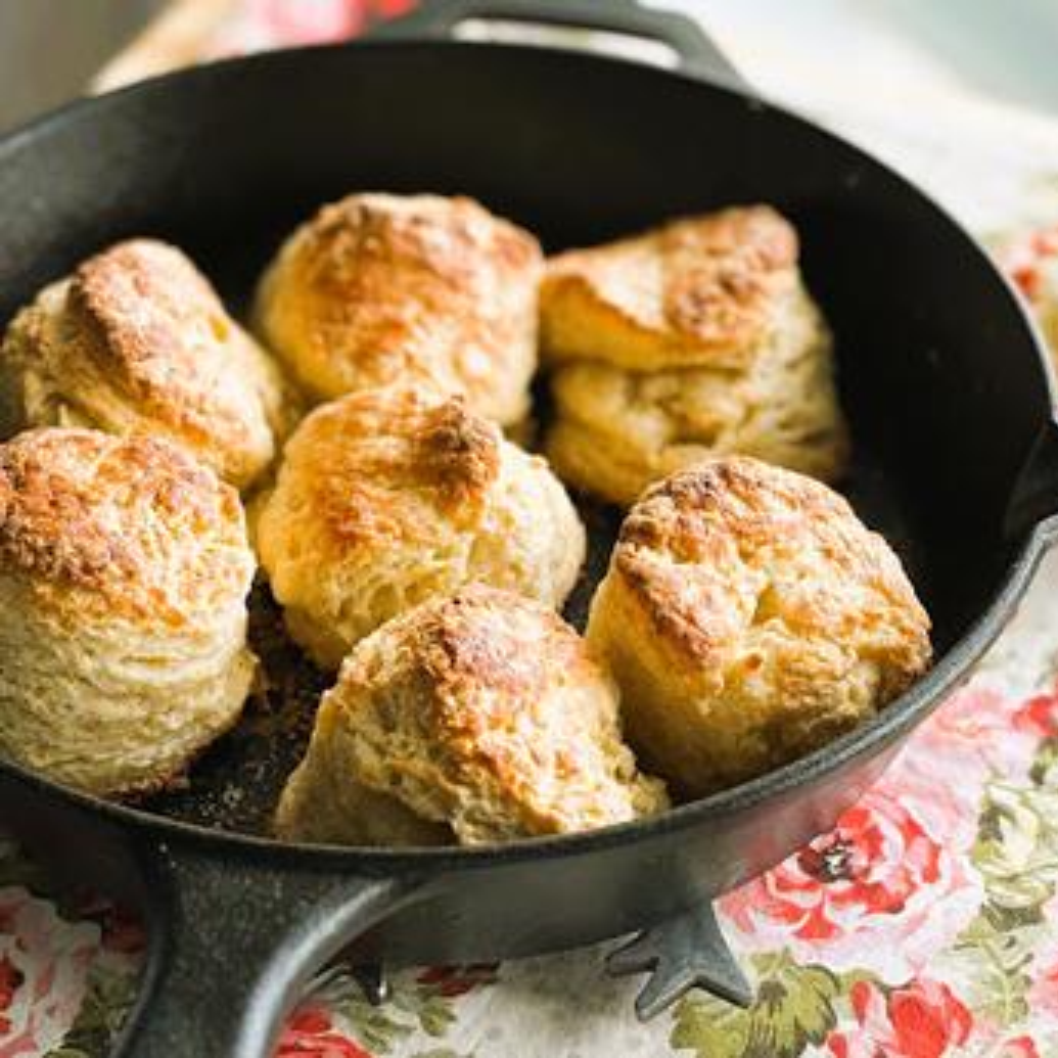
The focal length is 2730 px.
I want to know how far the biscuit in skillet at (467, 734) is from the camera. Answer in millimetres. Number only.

510

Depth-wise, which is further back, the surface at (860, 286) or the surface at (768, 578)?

surface at (860, 286)

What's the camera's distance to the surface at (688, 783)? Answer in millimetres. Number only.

556

